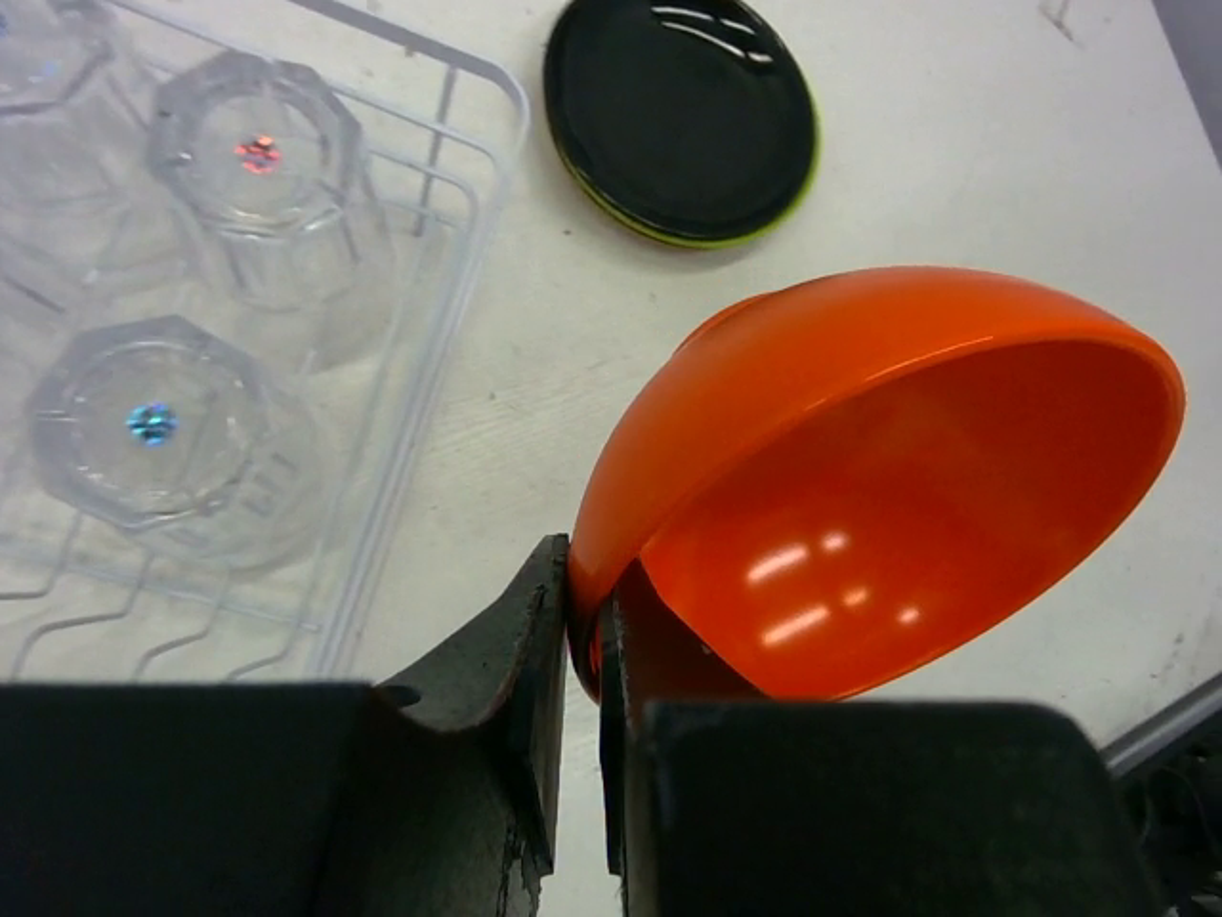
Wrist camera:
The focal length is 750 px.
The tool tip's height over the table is 21.0cm.
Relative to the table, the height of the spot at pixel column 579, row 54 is 2.7cm.
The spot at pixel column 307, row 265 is 10.1cm above the table.
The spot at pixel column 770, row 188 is 2.6cm above the table.
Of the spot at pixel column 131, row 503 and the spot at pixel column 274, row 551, the spot at pixel column 131, row 503 is higher.
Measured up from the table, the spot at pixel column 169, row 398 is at 11.1cm.
